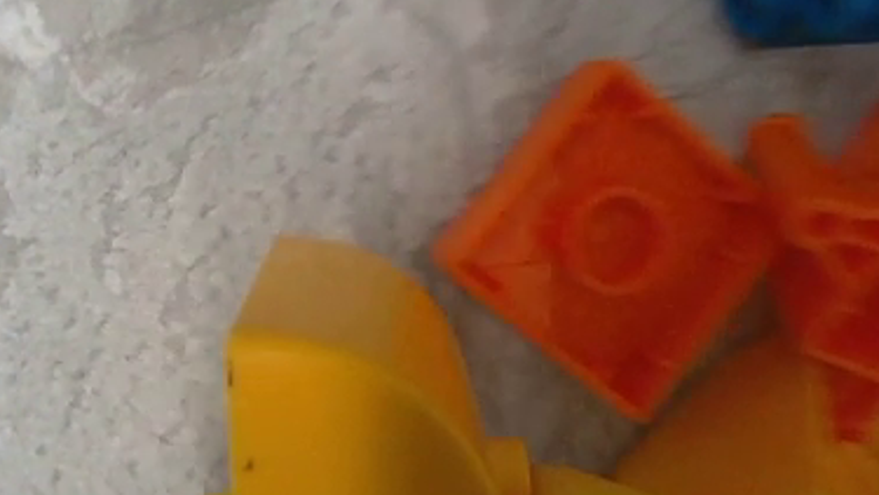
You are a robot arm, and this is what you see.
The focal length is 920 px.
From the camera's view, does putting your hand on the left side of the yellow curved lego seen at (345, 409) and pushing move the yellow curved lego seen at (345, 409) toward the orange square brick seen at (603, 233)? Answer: yes
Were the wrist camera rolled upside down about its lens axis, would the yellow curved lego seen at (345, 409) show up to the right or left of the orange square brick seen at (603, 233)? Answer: right
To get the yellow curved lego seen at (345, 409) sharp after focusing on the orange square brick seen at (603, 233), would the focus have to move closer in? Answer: yes
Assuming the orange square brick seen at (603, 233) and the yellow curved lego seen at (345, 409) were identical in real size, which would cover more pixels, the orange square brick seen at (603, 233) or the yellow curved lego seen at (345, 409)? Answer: the yellow curved lego
